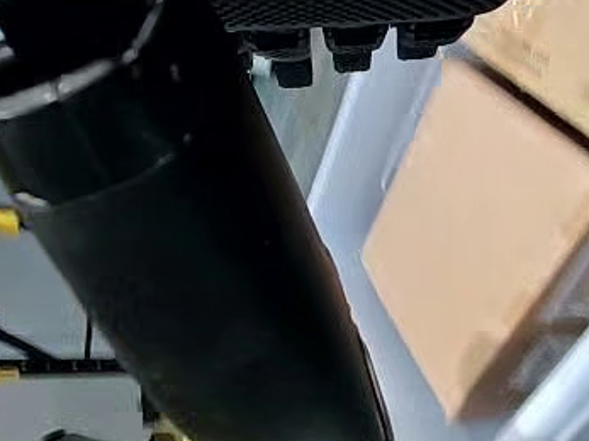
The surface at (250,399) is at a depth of 9 cm.
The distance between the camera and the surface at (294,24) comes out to 8 cm.
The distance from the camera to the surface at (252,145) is 7 cm.
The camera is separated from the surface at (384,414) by 12 cm.
